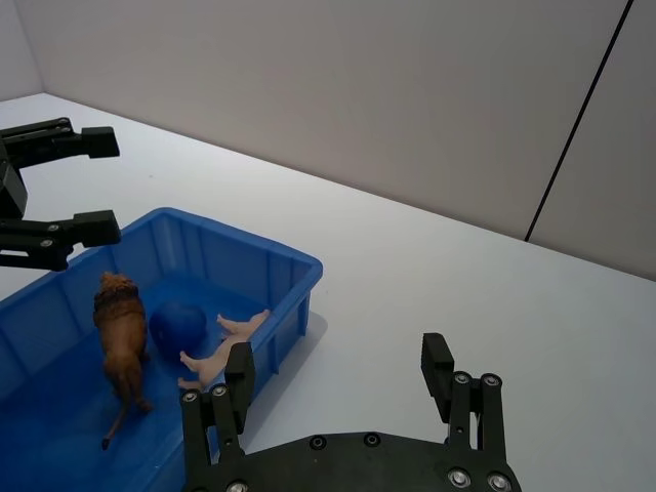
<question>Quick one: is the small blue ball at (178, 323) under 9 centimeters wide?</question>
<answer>yes</answer>
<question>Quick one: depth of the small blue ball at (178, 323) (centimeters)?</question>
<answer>32 centimeters</answer>
